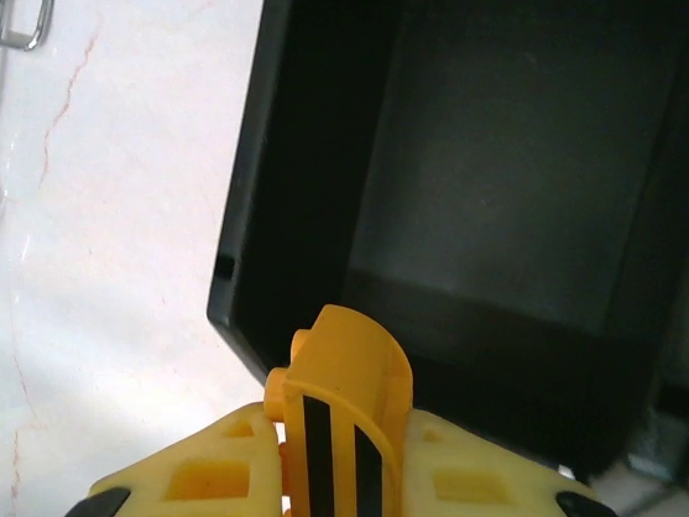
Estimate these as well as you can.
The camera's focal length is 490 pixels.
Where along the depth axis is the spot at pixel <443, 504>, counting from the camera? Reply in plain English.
Relative to the camera, the spot at pixel <443, 504> sits at a depth of 61 millimetres.
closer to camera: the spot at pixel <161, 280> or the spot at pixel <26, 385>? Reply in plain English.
The nearer to the camera, of the spot at pixel <161, 280> and the spot at pixel <26, 385>, is the spot at pixel <161, 280>.
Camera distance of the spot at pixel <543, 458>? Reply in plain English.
Relative to the camera, the spot at pixel <543, 458> sits at a depth of 141 millimetres.
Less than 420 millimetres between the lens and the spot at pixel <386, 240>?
Yes
